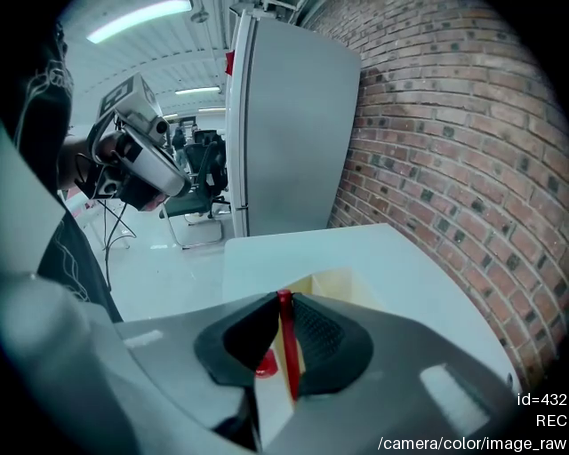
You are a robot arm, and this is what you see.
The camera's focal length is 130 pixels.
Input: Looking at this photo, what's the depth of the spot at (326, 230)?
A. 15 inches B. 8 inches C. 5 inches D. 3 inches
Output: A
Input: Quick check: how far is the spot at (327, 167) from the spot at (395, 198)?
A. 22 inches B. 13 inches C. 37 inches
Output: B
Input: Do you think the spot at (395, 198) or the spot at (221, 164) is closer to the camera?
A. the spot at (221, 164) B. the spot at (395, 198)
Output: B
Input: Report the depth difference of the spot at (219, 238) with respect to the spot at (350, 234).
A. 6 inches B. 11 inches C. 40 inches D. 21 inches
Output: C
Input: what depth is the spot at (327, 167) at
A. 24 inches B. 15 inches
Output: A
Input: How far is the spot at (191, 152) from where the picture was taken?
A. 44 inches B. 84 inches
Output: A
